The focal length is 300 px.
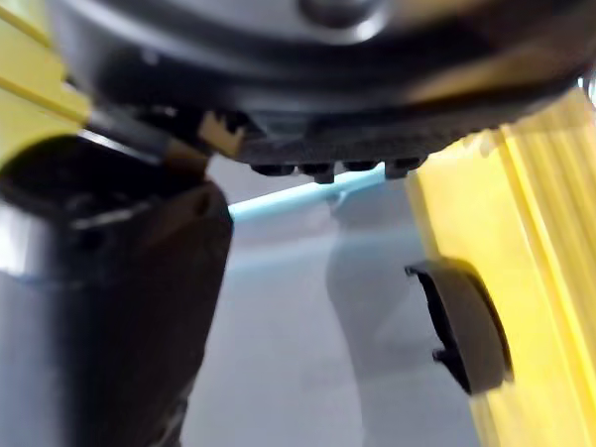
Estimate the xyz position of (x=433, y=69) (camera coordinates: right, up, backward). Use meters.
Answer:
(0.022, 0.024, -0.048)

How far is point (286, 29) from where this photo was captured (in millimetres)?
44

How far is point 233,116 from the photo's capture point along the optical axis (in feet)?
0.19

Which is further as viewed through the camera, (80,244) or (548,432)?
(548,432)

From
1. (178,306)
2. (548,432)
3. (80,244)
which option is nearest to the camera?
(80,244)

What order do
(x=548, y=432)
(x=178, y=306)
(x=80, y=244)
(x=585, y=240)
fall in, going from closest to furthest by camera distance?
(x=80, y=244) < (x=178, y=306) < (x=585, y=240) < (x=548, y=432)

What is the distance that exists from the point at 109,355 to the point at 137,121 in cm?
4.3

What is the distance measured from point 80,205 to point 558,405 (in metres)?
0.29

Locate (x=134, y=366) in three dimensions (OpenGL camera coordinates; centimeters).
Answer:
(-3.1, -2.7, -5.8)

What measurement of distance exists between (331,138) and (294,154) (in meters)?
0.01

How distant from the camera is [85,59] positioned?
5.1cm

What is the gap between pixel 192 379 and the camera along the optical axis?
7.7cm

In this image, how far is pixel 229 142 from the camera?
0.225 feet

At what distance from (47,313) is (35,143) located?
3.1 cm

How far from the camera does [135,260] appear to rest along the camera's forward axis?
51mm

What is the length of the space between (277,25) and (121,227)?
1.52 inches

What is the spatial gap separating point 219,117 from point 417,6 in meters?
0.04

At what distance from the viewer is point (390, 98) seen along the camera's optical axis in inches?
2.01

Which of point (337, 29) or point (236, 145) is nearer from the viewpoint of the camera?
point (337, 29)

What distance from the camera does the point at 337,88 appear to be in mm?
50

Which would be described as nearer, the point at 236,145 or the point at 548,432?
the point at 236,145

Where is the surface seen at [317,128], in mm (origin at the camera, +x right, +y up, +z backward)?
(4, 19, -59)

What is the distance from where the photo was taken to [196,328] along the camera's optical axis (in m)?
0.07
